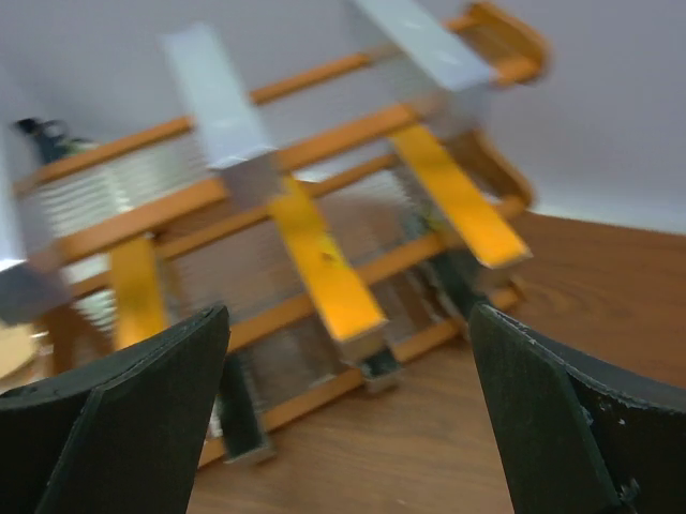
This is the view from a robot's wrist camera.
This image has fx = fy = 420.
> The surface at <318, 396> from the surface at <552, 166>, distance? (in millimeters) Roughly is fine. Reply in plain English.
Looks like 446 millimetres.
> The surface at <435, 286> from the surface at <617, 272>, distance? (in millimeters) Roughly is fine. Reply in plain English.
Looks like 266 millimetres.
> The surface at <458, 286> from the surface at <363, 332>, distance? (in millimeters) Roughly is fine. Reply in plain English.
Looks like 207 millimetres.
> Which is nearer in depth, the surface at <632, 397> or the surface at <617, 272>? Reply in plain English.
It looks like the surface at <632, 397> is nearer.
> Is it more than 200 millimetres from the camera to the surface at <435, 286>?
yes
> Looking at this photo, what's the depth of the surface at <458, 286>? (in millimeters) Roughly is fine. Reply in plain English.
492 millimetres from the camera.
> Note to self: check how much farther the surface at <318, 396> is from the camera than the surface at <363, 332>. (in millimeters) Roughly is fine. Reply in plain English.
Approximately 157 millimetres.
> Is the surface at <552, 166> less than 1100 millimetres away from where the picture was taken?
yes
